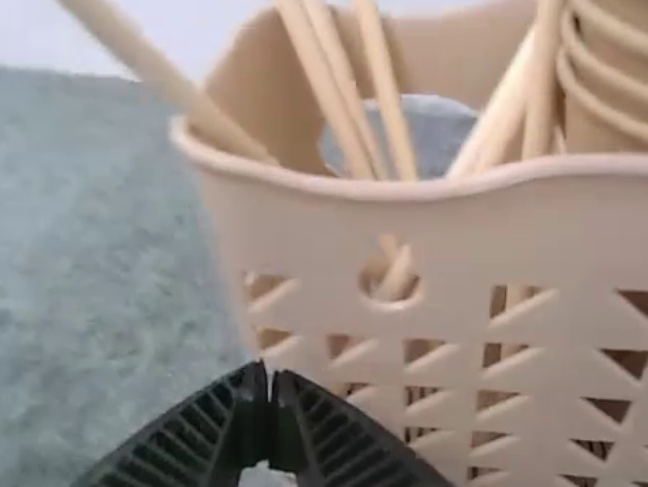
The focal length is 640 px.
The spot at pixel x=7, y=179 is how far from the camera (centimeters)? Approximately 41 cm.
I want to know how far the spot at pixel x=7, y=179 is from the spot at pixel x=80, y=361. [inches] Approximately 7 in.
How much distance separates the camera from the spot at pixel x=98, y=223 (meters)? Approximately 0.37 m.
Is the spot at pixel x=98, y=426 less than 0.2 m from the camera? No.
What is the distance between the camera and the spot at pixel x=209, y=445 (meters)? Approximately 0.10 m.
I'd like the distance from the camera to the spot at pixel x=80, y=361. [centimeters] Approximately 28 cm.
